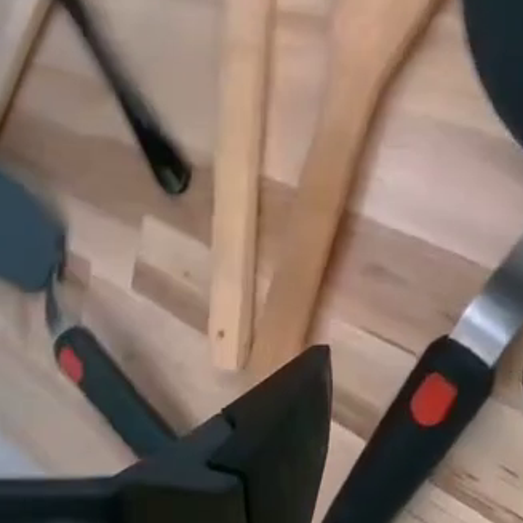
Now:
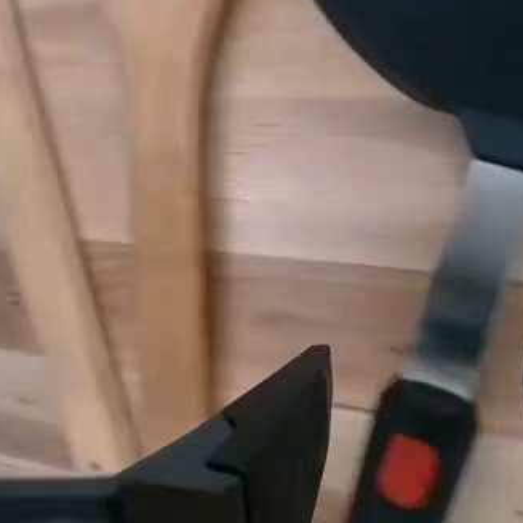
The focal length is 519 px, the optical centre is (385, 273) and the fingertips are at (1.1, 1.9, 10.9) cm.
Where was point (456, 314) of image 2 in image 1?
[500, 305]
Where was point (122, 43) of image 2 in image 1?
[335, 49]
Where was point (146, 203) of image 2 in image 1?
[316, 163]
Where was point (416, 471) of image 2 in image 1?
[438, 402]
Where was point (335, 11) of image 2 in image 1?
[484, 69]
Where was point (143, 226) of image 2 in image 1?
[308, 178]
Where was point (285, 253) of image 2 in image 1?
[398, 226]
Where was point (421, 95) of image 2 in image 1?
out of view
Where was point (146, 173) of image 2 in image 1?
[323, 142]
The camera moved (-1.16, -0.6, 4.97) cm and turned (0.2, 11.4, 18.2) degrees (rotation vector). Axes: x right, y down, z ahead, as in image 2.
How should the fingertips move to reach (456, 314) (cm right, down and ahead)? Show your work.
Match in image 1: (500, 305)
Lens distortion: small
Corrected for the turn = (500, 305) rotated by (-0.2, -11.4, -18.2) degrees = (401, 285)
Parallax in x = 401 - 456 = -55 px
Pixels from centre = 401 - 385 = 16 px
Depth = (focal length * move right - pixels from centre * move ahead) / parallax = (519 * (-1.16) - 16 * 4.97) / (-55) = (-602.04 - 79.52) / (-55) = -681.56 / (-55) = 12.4 cm
Right of the camera = (x - centre x) * depth / focal length = (456 - 385) * 12.4 / 519 = 1.7 cm
Down from the camera = (y - centre y) * depth / focal length = (314 - 273) * 12.4 / 519 = 1.0 cm
Offset = (right, down, depth) - fingertips = (1.7, 1.0, 12.4) - (1.1, 1.9, 10.9) = (0.6, -0.9, 1.5) cm
Would closing now pinch that exact spot? no
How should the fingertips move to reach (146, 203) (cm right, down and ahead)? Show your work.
Match in image 1: (316, 163)
Lens distortion: small
Corrected for the turn = (316, 163) rotated by (-0.2, -11.4, -18.2) degrees = (175, 204)
Parallax in x = 175 - 146 = 29 px
Pixels from centre = 175 - 385 = -210 px
Depth = (focal length * move right - pixels from centre * move ahead) / parallax = (519 * (-1.16) - (-210) * 4.97) / 29 = (-602.04 - (-1043.7)) / 29 = 441.66 / 29 = 15.2 cm
Right of the camera = (x - centre x) * depth / focal length = (146 - 385) * 15.2 / 519 = -7.0 cm
Down from the camera = (y - centre y) * depth / focal length = (203 - 273) * 15.2 / 519 = -2.1 cm
Offset = (right, down, depth) - fingertips = (-7.0, -2.1, 15.2) - (1.1, 1.9, 10.9) = (-8.1, -4.0, 4.3) cm
Would closing now pinch that exact spot? no
